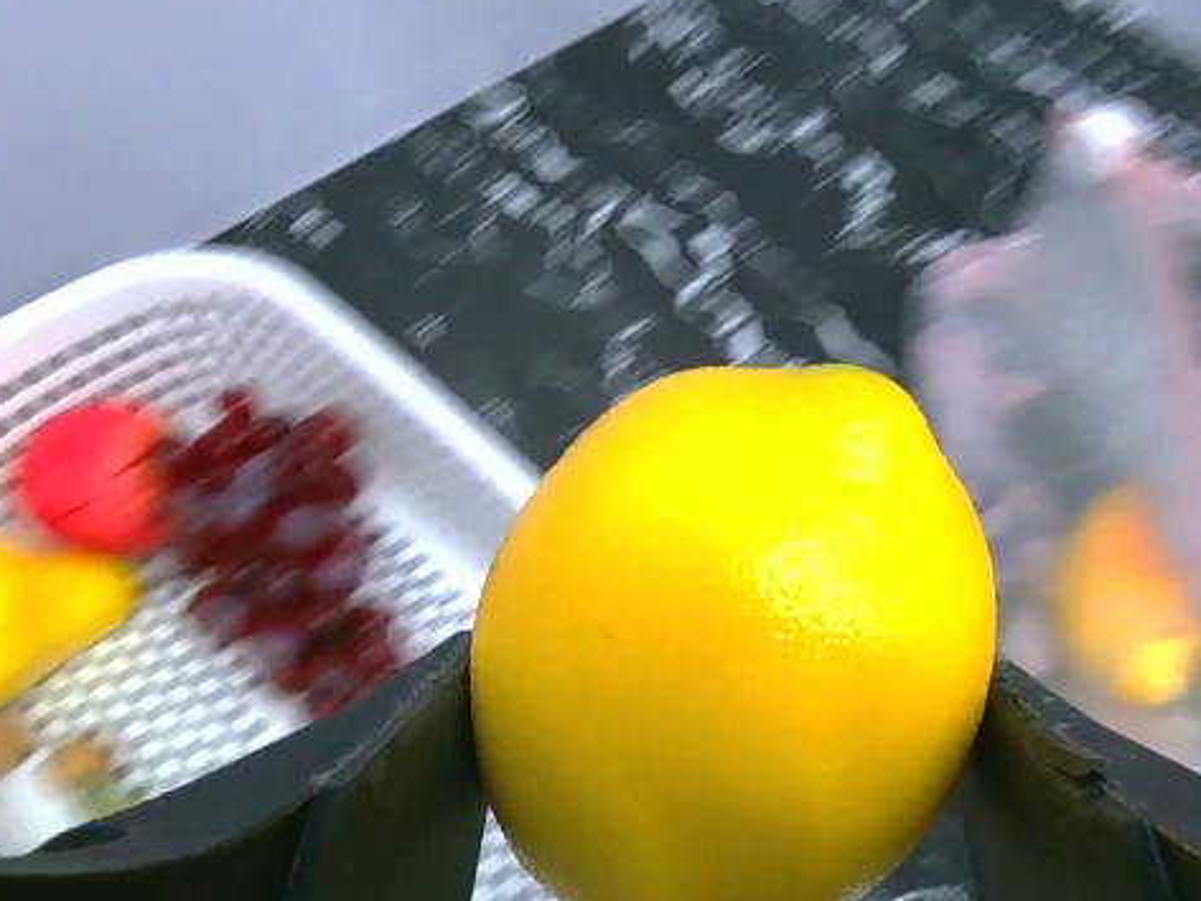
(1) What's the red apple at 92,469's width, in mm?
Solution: about 59 millimetres
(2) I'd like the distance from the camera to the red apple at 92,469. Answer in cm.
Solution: about 41.0 centimetres
